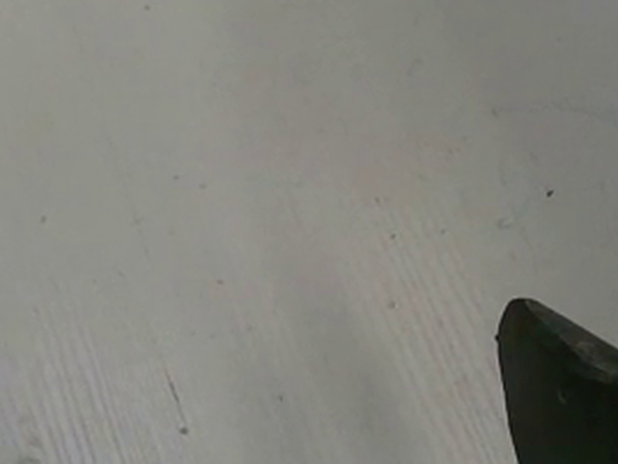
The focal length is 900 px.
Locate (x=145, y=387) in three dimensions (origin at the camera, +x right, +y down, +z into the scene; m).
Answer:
(-0.056, 0.053, 0.306)

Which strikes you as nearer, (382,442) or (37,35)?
(382,442)

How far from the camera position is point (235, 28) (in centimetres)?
32.3

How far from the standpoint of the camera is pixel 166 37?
323mm

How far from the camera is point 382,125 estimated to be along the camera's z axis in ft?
1.039

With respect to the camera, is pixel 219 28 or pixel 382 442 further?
pixel 219 28

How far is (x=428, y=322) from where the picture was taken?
307 millimetres

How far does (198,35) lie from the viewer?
323 mm

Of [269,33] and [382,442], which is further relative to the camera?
[269,33]

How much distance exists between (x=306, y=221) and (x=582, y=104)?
0.104 metres

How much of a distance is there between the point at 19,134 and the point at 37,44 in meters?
0.034

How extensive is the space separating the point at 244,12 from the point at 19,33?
3.27 inches

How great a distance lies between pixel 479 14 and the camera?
321 millimetres

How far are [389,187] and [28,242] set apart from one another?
0.420 feet

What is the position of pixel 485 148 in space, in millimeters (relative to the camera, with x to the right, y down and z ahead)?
(61, -29, 315)

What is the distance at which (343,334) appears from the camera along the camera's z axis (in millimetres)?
307

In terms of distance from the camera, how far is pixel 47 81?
0.322 metres

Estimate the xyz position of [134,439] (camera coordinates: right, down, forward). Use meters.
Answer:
(-0.059, 0.070, 0.304)

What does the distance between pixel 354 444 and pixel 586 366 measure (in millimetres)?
197

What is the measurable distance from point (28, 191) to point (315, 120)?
0.105 meters

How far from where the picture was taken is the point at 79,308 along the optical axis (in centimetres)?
31.1
